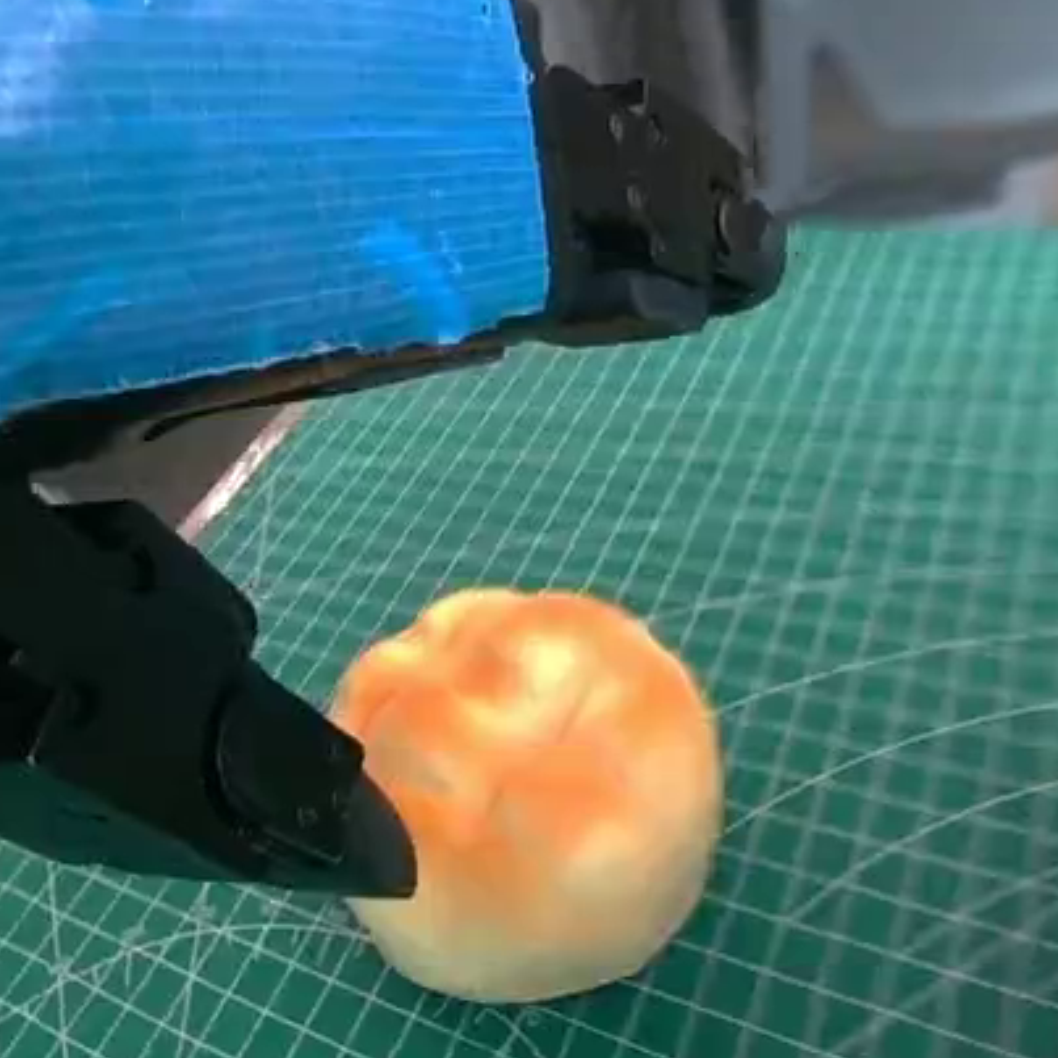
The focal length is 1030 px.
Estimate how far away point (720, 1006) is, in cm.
17.8
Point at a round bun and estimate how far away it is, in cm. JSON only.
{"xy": [523, 788], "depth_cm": 16.4}
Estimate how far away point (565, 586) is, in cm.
25.8
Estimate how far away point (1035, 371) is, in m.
0.273
